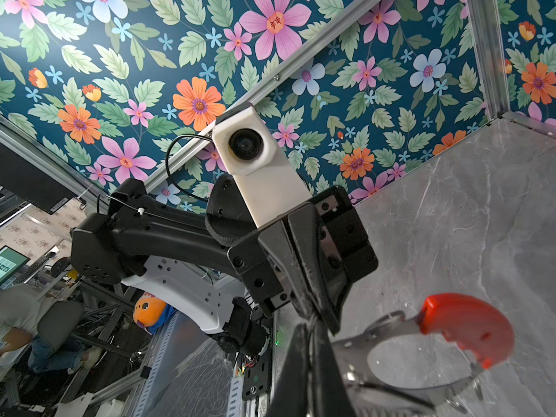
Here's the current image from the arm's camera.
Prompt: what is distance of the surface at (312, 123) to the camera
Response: Looks like 616 millimeters.

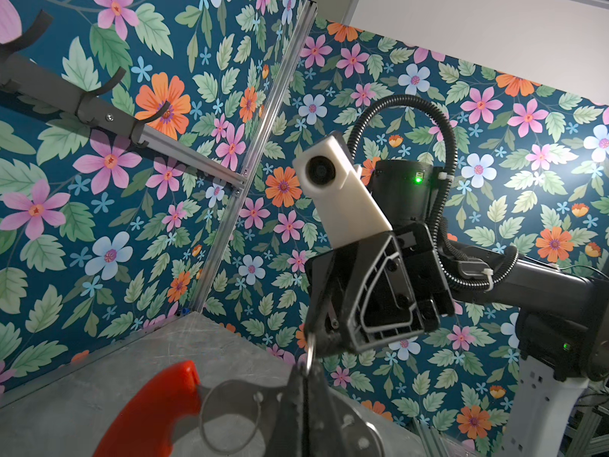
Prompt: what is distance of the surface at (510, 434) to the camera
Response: Looks like 399 millimeters.

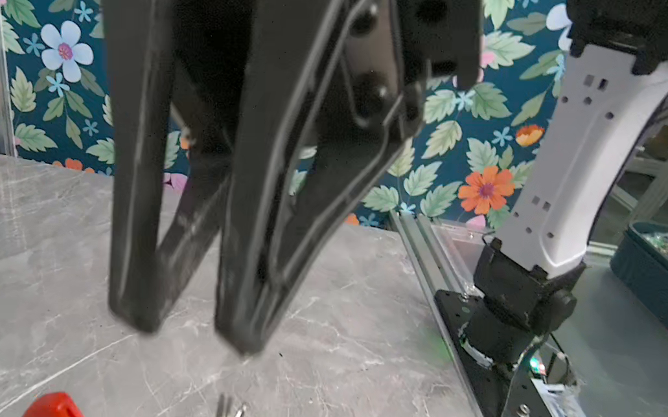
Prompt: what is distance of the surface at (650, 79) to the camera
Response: Looks like 385 millimeters.

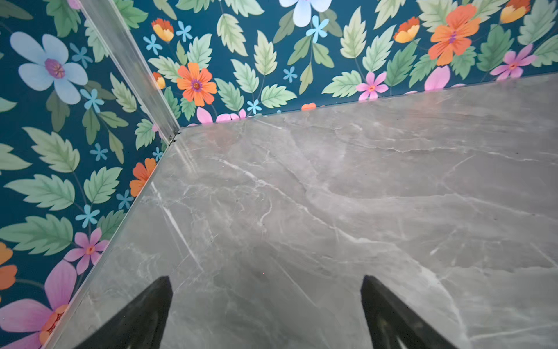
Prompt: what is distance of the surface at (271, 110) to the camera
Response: Looks like 462 millimeters.

